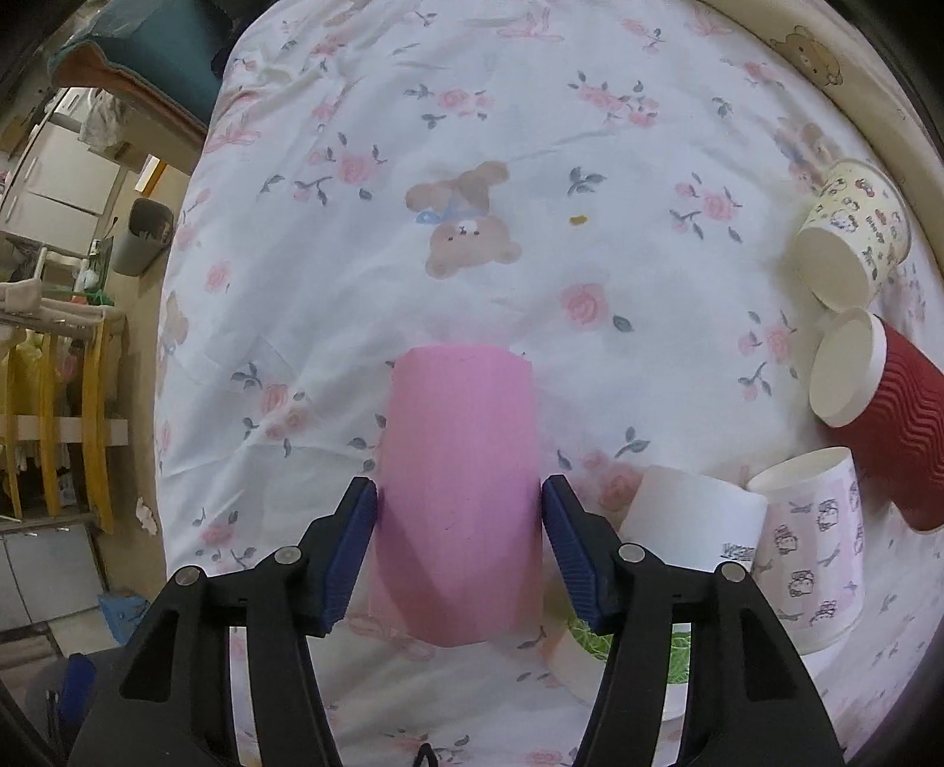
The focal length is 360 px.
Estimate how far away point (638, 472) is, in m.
0.136
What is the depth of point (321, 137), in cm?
17.2
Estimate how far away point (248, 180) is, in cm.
17.8
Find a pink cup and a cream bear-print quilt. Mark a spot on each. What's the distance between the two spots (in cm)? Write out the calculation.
Pink cup: pixel (457, 539), depth: about 9.9 cm
Cream bear-print quilt: pixel (582, 187), depth: about 14.8 cm
Gap across the image: about 15.3 cm
Depth gap = 14.8 - 9.9 = 4.9 cm
Straight-line distance = sqrt(gap across the image^2 + depth gap^2) = sqrt(15.3^2 + 4.9^2) = 16.1 cm
